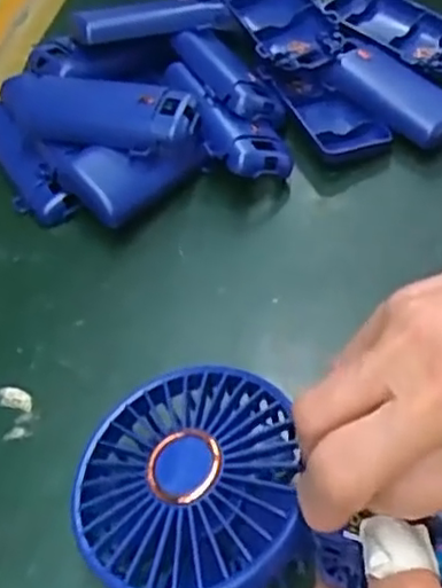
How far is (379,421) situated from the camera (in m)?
0.208

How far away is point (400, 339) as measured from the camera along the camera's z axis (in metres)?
0.216

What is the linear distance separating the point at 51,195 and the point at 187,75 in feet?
0.336

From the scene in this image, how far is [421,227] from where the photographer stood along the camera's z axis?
357 millimetres

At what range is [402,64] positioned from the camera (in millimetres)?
414

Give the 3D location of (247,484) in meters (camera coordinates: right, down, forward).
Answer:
(0.009, 0.063, 0.250)

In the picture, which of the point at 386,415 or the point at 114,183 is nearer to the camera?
the point at 386,415

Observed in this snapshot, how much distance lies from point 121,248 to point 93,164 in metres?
0.045

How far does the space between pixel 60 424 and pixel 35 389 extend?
22mm

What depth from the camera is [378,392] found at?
0.215 meters

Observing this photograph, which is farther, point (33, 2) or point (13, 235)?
point (33, 2)

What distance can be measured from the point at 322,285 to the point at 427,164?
102 mm

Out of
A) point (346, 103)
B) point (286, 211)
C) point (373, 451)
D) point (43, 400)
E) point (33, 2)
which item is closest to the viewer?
point (373, 451)

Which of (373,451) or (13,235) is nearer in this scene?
(373,451)

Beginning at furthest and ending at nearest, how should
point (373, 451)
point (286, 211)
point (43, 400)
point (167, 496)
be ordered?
point (286, 211) → point (43, 400) → point (167, 496) → point (373, 451)

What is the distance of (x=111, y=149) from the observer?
36.3 cm

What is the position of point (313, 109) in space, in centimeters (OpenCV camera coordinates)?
(5.4, -10.8, 41.1)

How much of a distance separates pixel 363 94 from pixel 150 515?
0.263 metres

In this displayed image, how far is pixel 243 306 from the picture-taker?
0.344 metres

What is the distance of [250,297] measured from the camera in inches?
13.60

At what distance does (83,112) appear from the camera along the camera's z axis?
37.4 centimetres

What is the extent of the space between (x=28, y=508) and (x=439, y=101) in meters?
0.297

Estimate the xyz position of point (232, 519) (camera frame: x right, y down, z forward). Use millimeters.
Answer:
(4, 72, 243)
